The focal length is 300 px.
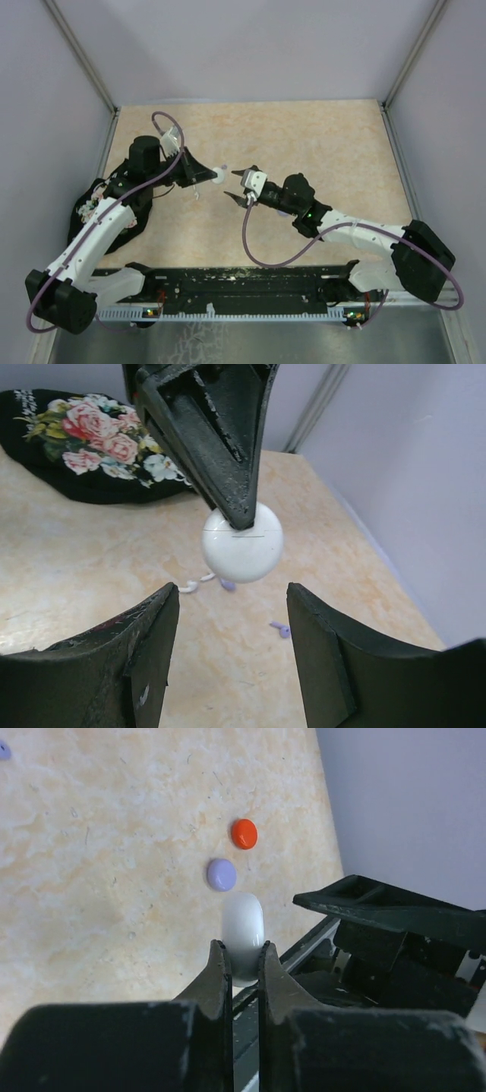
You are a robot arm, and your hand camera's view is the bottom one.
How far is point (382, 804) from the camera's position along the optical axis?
0.709 metres

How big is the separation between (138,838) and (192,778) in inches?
5.13

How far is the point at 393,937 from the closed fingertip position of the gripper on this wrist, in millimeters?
124

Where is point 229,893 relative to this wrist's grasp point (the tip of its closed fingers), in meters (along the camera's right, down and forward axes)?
(-0.029, -0.047, 0.322)

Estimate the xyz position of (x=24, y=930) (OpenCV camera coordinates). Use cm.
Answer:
(-20.8, 1.8, 27.4)

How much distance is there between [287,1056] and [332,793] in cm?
83.4

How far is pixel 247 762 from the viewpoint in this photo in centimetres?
51.0

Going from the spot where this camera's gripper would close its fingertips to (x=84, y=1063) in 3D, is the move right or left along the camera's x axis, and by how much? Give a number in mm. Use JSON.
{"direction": "left", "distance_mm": 18}

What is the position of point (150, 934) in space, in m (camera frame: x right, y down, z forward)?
(-0.120, 0.029, 0.370)

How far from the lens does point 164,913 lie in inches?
15.17

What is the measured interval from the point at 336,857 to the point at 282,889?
261 mm

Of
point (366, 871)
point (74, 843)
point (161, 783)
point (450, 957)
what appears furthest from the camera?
point (366, 871)

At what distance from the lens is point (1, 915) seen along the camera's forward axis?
0.261 metres

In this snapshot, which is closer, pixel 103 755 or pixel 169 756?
pixel 103 755

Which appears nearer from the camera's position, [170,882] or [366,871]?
[170,882]

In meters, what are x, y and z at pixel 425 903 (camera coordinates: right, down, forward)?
(0.119, -0.005, 0.196)

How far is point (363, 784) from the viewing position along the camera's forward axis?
2.359 ft

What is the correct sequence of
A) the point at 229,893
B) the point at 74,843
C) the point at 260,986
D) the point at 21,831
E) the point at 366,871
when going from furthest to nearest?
the point at 366,871, the point at 229,893, the point at 74,843, the point at 21,831, the point at 260,986

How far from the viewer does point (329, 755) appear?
739 millimetres

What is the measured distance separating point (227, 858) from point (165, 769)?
154 mm

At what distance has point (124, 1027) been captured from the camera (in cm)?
3.2

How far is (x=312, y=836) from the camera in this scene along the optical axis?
668 millimetres

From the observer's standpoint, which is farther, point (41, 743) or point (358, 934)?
point (41, 743)

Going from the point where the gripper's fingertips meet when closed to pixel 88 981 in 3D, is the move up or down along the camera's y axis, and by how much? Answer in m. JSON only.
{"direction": "down", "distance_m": 0.057}

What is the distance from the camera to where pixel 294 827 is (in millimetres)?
615

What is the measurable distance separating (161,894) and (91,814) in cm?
12.0

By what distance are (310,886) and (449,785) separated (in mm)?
358
